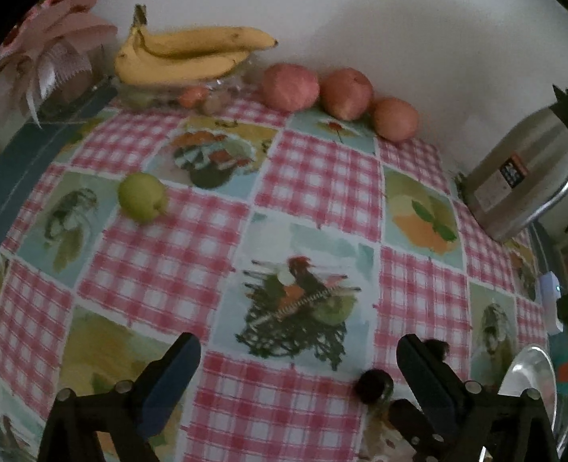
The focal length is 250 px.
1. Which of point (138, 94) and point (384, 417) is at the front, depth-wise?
point (384, 417)
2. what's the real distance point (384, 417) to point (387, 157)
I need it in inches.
11.6
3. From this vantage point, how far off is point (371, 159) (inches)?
11.1
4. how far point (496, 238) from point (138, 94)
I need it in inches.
21.2
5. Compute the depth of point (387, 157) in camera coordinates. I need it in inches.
11.6
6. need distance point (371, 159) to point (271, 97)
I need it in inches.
5.8
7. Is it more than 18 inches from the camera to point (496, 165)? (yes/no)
No.
